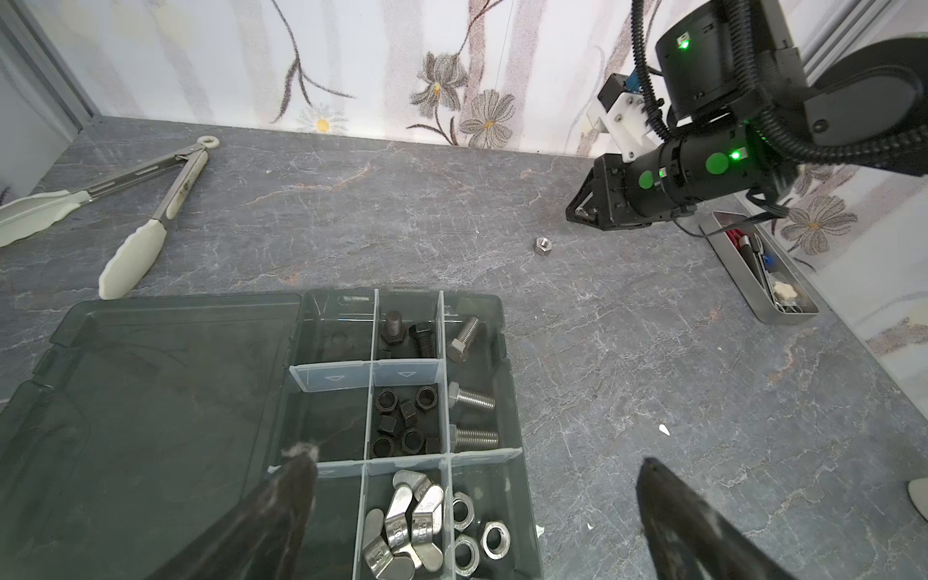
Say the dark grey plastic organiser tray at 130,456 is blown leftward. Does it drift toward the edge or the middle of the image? the edge
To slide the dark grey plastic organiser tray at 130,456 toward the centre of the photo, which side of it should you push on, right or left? left
